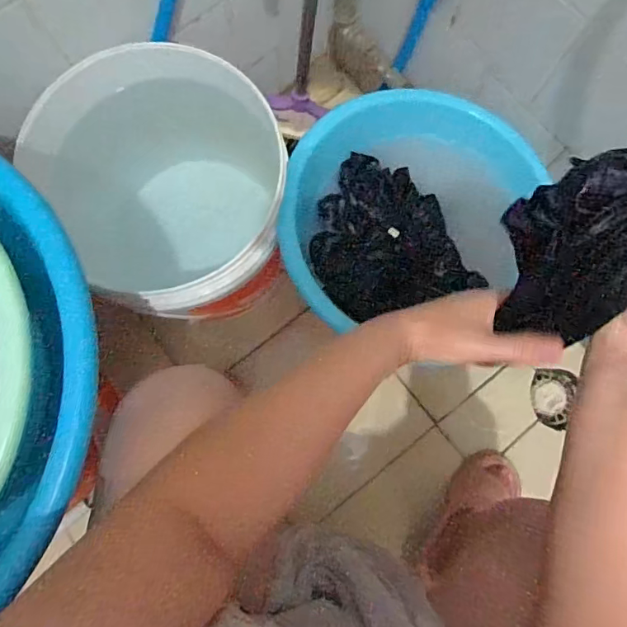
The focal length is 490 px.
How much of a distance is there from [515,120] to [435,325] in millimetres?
423

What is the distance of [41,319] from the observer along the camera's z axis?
35.9 centimetres

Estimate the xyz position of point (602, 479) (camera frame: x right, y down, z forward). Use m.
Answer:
(0.185, 0.106, 0.314)

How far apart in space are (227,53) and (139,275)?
14.36 inches

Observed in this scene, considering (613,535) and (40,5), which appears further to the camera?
(40,5)

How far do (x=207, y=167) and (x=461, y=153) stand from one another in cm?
40.0

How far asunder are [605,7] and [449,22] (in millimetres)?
220

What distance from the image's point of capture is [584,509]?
319 mm

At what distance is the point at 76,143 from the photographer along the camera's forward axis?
0.608m

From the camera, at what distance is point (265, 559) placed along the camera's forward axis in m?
0.345

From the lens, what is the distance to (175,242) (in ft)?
2.558

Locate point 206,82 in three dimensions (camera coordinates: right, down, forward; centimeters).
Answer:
(-15.4, -33.3, 69.0)

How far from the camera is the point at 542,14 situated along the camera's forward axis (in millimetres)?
516

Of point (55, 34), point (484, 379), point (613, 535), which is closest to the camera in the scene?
point (613, 535)

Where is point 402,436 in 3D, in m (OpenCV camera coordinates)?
(0.152, 0.209, 0.841)

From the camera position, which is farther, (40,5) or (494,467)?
(494,467)

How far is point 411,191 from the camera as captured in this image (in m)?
0.621

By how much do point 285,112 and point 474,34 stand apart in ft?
1.008

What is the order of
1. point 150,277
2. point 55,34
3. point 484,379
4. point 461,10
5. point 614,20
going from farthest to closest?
point 484,379
point 150,277
point 461,10
point 55,34
point 614,20

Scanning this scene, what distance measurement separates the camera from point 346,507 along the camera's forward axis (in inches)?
31.58

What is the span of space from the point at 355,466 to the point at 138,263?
0.481 metres

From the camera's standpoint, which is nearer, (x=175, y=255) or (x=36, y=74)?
(x=36, y=74)

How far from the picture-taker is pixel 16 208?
1.213 ft
